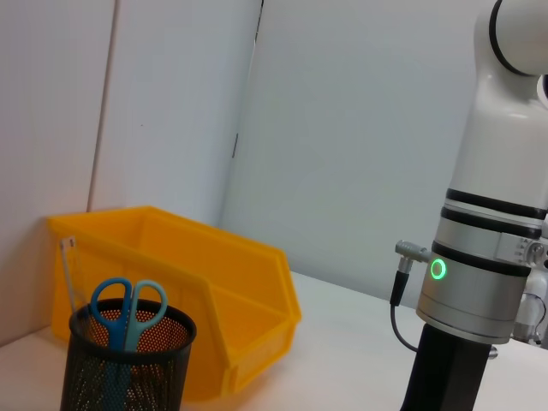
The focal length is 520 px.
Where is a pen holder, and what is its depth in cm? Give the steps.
Location: (129, 372)
Endpoints: (67, 358), (188, 359)
Size in pixels = √((188 − 67)² + (359 − 358)²) = 121 px
Real size ≈ 7.6 cm
Distance = focal length × real size / size in pixels = 520 × 7.6 / 121 = 32.7 cm
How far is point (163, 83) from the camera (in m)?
0.636
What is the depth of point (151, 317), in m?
0.393
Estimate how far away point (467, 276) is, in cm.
33.9
